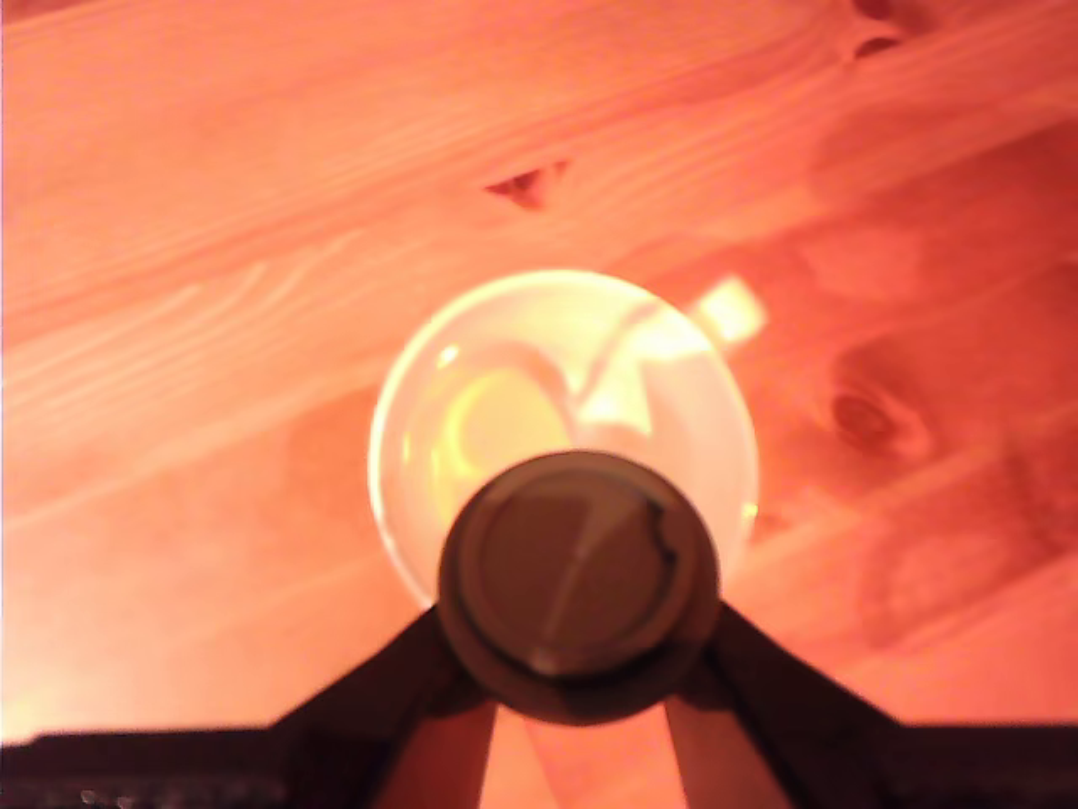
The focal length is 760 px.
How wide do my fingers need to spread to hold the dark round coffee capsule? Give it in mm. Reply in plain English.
Around 35mm, I'd say.
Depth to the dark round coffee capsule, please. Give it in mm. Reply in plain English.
I'd estimate 96mm.
